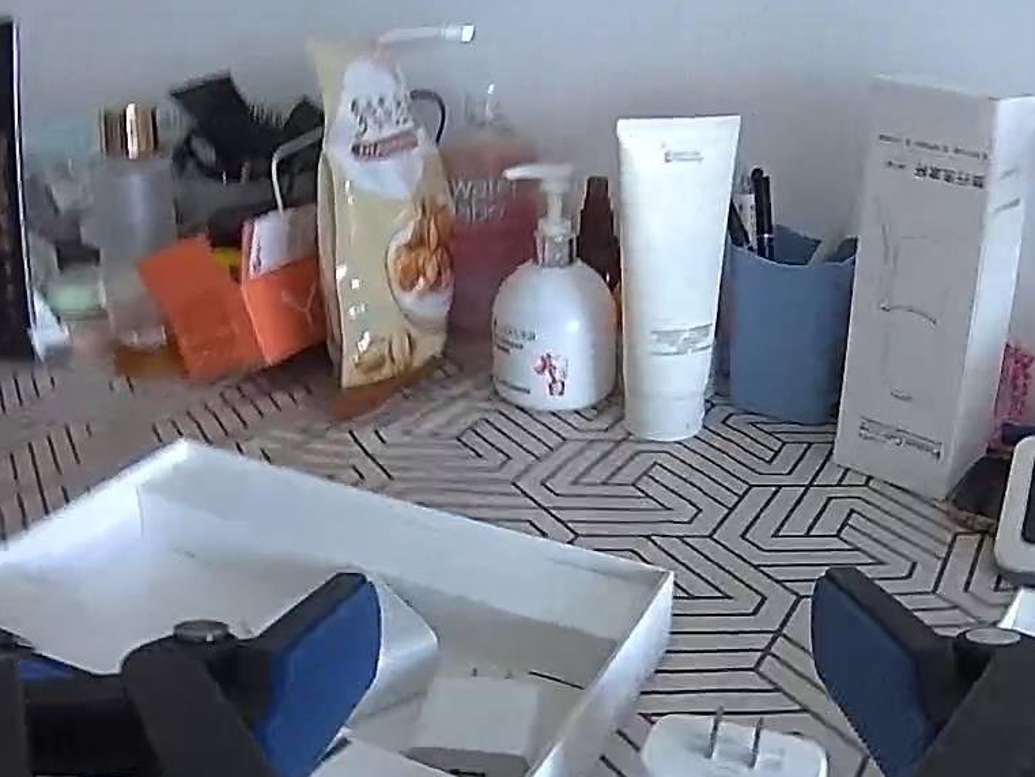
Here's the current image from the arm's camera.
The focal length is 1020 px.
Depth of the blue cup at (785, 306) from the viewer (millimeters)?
Roughly 587 mm.
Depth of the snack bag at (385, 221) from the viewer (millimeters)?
Roughly 582 mm.
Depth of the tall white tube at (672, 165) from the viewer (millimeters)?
Roughly 542 mm.
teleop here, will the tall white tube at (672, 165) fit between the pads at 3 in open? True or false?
True
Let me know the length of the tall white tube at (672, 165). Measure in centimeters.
Approximately 18.2 cm.
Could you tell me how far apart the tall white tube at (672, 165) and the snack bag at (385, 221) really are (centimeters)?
Approximately 17.0 cm.
